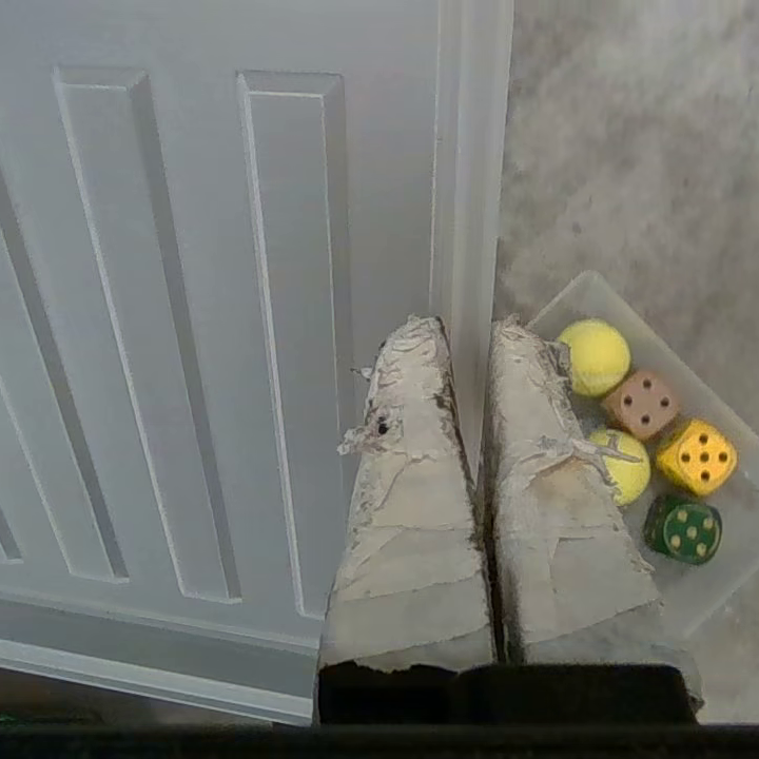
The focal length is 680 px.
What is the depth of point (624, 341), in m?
0.58
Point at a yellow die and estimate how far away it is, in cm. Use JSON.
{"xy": [697, 456], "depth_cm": 56.6}
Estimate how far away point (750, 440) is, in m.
0.55
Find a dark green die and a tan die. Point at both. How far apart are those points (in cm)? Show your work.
Dark green die: at (683, 528), depth ≈ 56.1 cm
Tan die: at (640, 405), depth ≈ 57.4 cm
Offset across the image ≈ 10.7 cm
Depth offset = 57.4 - 56.1 = 1.3 cm
Distance = sqrt(offset across the image^2 + depth offset^2) = sqrt(10.7^2 + 1.3^2) = 10.8 cm
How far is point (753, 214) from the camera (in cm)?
63.7
